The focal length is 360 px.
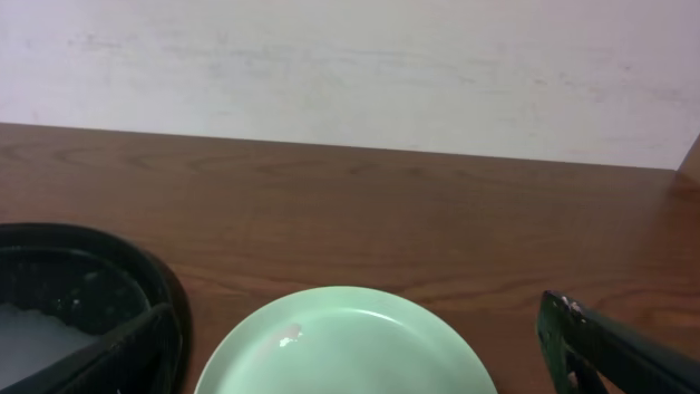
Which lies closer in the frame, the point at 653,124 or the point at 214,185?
the point at 214,185

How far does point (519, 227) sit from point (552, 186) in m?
0.147

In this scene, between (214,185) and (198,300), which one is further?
(214,185)

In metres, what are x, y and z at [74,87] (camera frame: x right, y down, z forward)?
(-0.452, -0.179, 0.583)

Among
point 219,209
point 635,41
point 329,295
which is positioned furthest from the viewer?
point 635,41

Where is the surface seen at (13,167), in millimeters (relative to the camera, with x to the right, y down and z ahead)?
(-463, -40, 491)

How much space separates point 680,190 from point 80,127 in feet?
3.263

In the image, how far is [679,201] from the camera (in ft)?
1.748

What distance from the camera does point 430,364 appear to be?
0.880 feet

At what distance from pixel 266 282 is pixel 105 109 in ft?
1.577

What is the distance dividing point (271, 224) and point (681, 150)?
0.692 m

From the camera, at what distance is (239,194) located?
1.543 ft

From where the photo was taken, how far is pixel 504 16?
0.517m

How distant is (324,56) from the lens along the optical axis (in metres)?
0.550

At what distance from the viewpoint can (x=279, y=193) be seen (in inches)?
18.90

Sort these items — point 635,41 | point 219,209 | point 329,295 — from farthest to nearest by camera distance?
point 635,41 > point 219,209 > point 329,295

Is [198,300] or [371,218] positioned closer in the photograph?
[198,300]

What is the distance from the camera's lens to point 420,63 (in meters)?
0.552

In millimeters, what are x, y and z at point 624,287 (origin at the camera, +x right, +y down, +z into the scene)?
(279, 92, 366)

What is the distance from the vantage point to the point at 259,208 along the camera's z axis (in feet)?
1.461

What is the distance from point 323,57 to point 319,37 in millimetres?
29

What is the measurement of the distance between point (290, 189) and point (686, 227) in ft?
1.721

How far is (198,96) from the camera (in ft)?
1.918
